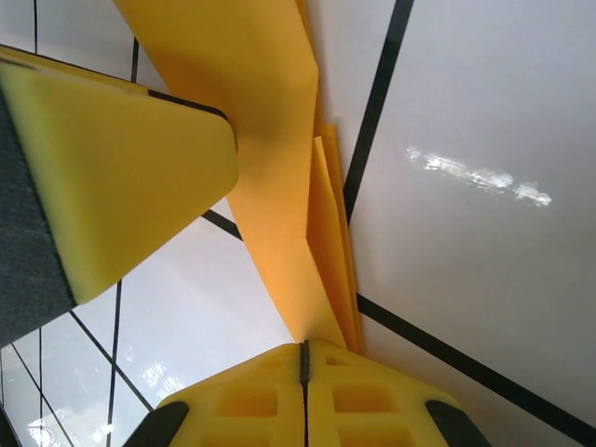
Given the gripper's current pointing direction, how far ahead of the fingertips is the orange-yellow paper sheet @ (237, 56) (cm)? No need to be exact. 4 cm
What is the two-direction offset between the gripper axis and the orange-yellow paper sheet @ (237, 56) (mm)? left 18 mm / up 70 mm
